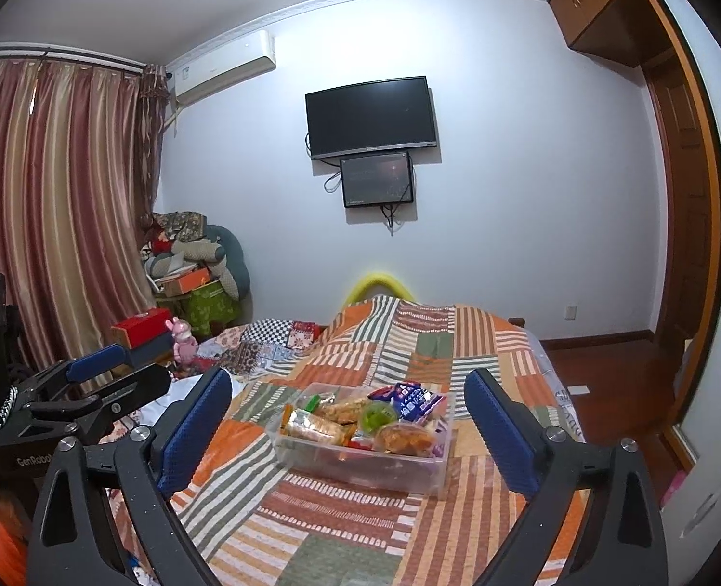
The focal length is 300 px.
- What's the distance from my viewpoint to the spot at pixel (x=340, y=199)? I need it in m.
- approximately 1.698 m
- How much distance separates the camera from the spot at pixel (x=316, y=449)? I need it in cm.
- approximately 35.0 cm
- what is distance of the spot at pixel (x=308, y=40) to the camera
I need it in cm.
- approximately 140.9 cm
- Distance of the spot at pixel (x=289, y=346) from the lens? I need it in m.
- approximately 1.216 m
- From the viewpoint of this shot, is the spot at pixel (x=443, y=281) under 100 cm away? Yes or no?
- no
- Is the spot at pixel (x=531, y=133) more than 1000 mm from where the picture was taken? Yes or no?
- yes
